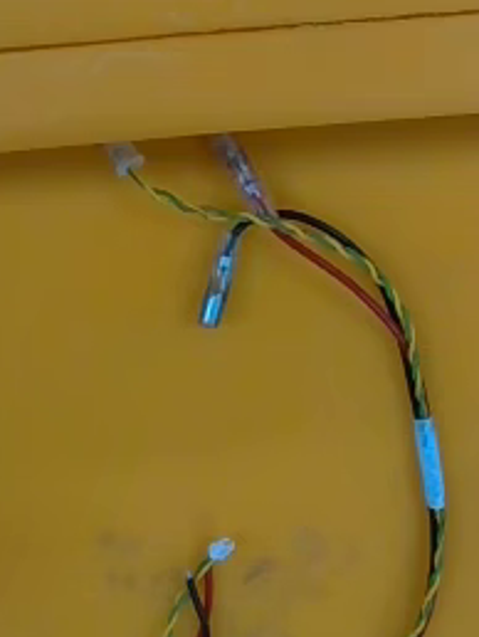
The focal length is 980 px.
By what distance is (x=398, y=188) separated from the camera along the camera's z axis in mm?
217

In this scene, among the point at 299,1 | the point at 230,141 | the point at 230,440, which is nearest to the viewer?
the point at 299,1

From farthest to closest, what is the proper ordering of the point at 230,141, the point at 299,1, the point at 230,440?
1. the point at 230,440
2. the point at 230,141
3. the point at 299,1

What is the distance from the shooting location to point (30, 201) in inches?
8.52

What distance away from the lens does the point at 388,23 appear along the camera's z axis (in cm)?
14.5

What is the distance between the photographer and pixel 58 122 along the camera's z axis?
0.149m

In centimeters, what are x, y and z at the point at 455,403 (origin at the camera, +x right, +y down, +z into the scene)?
(5.1, 2.0, 23.2)

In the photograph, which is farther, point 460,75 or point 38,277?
point 38,277

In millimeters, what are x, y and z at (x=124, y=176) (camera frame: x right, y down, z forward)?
(-25, -31, 215)

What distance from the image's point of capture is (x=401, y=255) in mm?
221

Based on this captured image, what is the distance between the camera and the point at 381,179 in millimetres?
216

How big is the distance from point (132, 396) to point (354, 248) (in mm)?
62

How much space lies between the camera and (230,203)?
8.54 inches

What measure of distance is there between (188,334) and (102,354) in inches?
0.81

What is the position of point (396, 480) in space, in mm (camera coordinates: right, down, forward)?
(38, 39, 237)

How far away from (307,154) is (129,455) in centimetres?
8.3

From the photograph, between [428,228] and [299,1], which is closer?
[299,1]

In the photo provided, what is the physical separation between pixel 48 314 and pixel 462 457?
10.4 centimetres

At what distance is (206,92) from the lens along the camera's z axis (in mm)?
148

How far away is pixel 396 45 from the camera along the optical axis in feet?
0.479
